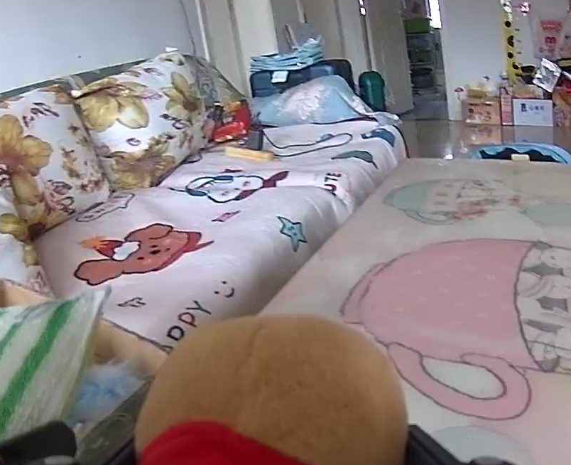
Query: Tell me the distance between the camera and the surface at [13, 23].
A: 1.4 feet B: 2.4 feet C: 7.3 feet D: 4.2 feet
Result: D: 4.2 feet
Query: The surface at [528, 378] or the surface at [323, 102], which one's closer?
A: the surface at [528, 378] B: the surface at [323, 102]
Result: A: the surface at [528, 378]
Query: Which object has the greater depth, the surface at [149, 175] or the surface at [526, 124]?
A: the surface at [149, 175] B: the surface at [526, 124]
Result: B: the surface at [526, 124]
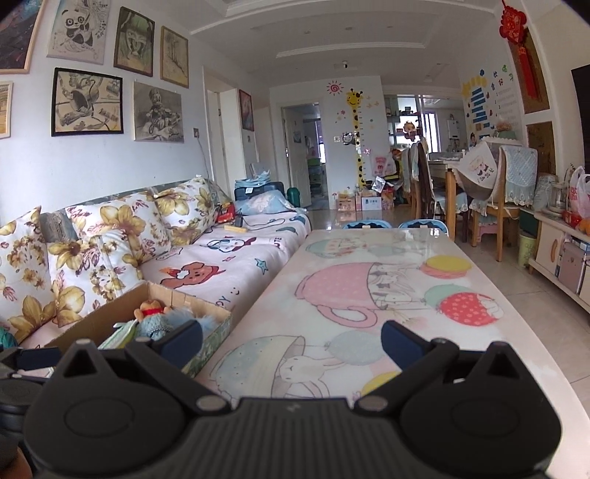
Query: Tell me the distance between the camera and the surface at [275, 261].
A: 4.0 feet B: 8.9 feet C: 5.9 feet D: 13.3 feet
Result: A: 4.0 feet
Query: The surface at [324, 50] or the surface at [169, 188], which one's closer?
A: the surface at [324, 50] B: the surface at [169, 188]
Result: B: the surface at [169, 188]
Query: Which object has the greater depth, the surface at [250, 149] or the surface at [370, 110]?
A: the surface at [370, 110] B: the surface at [250, 149]
Result: A: the surface at [370, 110]
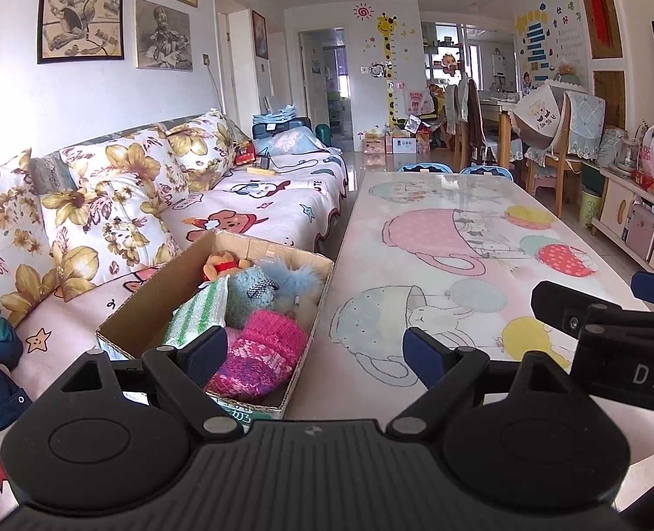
Query: Tell me the distance between the camera and the surface at [159, 175].
A: 3.3 feet B: 1.5 feet C: 7.1 feet
Result: A: 3.3 feet
Query: The surface at [430, 42] or the surface at [268, 338], which one's closer?
A: the surface at [268, 338] B: the surface at [430, 42]
Result: A: the surface at [268, 338]
Query: Which object has the greater depth, the surface at [516, 24] or the surface at [410, 24]?
A: the surface at [410, 24] B: the surface at [516, 24]
Result: A: the surface at [410, 24]
